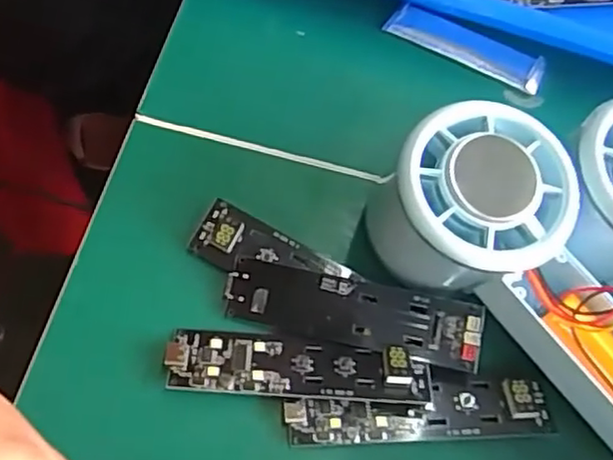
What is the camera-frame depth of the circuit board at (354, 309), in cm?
23.9
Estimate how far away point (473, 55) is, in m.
0.303
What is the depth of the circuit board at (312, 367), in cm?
23.2
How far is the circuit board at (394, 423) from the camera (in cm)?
22.8
